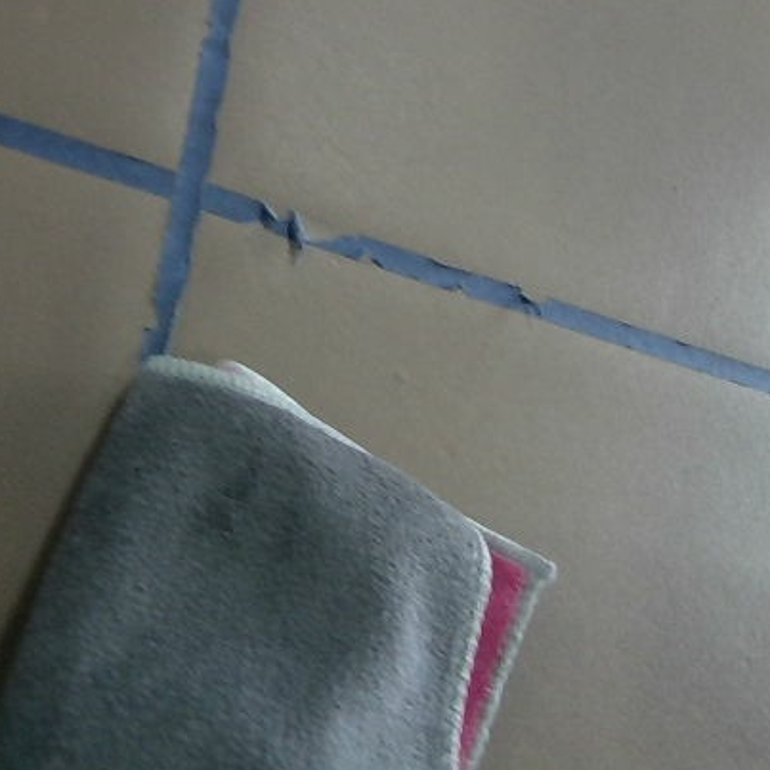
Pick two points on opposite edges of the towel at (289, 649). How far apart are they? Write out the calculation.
Actual size ~ 13.9 cm
Endpoints: (50, 556), (486, 726)
Size in pixels = sqrt((486 - 50)**2 + (726 - 556)**2) = 468 px
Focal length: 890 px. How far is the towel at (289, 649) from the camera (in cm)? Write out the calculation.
Distance = focal length * actual size / size in pixels = 890 * 13.9 / 468 = 26.4 cm
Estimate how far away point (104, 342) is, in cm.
25.1
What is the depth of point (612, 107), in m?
0.376
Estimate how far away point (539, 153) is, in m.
0.350
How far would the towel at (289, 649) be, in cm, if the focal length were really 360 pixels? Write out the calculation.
Distance = focal length * actual size / size in pixels = 360 * 13.9 / 468 = 10.7 cm
